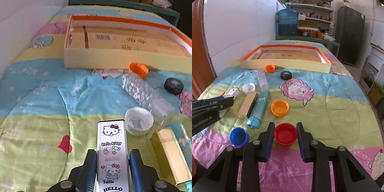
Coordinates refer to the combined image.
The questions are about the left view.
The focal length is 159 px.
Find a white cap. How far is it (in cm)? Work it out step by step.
Pixel: (138, 120)
Opposite edges: (136, 136), (141, 107)
Apparent size = sqrt((141 - 136)^2 + (136 - 107)^2) = 29 px
Physical size: about 3.3 cm
Depth = focal length * physical size / apparent size = 159 * 3.3 / 29 = 18.1 cm
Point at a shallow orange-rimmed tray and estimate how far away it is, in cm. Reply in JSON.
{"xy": [136, 54], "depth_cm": 22.4}
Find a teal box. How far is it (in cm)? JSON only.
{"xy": [189, 157], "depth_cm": 13.8}
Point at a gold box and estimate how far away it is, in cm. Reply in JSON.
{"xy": [171, 156], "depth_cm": 13.2}
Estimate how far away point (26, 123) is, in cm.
14.9
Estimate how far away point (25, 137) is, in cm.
13.7
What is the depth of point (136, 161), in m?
0.100
